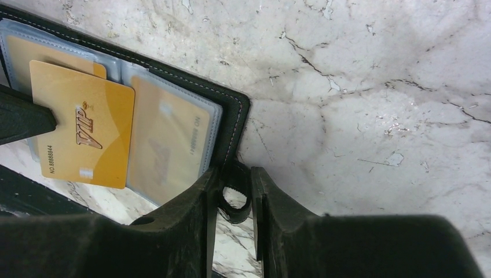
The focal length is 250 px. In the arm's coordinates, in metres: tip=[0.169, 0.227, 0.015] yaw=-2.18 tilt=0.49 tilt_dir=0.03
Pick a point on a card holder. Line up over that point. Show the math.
Card holder: at (234, 101)
Spot straight below the gripper: (236, 171)
Error right in the image ≈ 0.000 m
Error up in the image ≈ 0.043 m
Image right, in the arm's axes = (cos(yaw), sin(yaw)) = (cos(-2.18), sin(-2.18)) = (-0.572, -0.820)
Image up, in the arm's axes = (-sin(yaw), cos(yaw)) = (0.820, -0.572)
Move = error right × image right + error up × image up = 0.000 × (-0.572, -0.820) + 0.043 × (0.820, -0.572) = (0.035, -0.025) m
New position = tip + move = (0.169, 0.227) + (0.035, -0.025) = (0.204, 0.202) m
Length of the move = √(0.035² + (-0.025)²) = 0.043 m
Lined up to begin with (within 0.02 m)? 0.043 ≥ 0.02, so no
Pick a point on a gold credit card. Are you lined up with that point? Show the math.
Gold credit card: at (84, 150)
Spot straight below the gripper: (236, 171)
Error right in the image ≈ -0.101 m
Error up in the image ≈ 0.004 m
Image right, in the arm's axes = (cos(yaw), sin(yaw)) = (cos(-2.18), sin(-2.18)) = (-0.572, -0.820)
Image up, in the arm's axes = (-sin(yaw), cos(yaw)) = (0.820, -0.572)
Move = error right × image right + error up × image up = -0.101 × (-0.572, -0.820) + 0.004 × (0.820, -0.572) = (0.061, 0.081) m
New position = tip + move = (0.169, 0.227) + (0.061, 0.081) = (0.230, 0.308) m
Length of the move = √(0.061² + 0.081²) = 0.101 m
Lined up (within 0.02 m)? 0.101 ≥ 0.02, so no
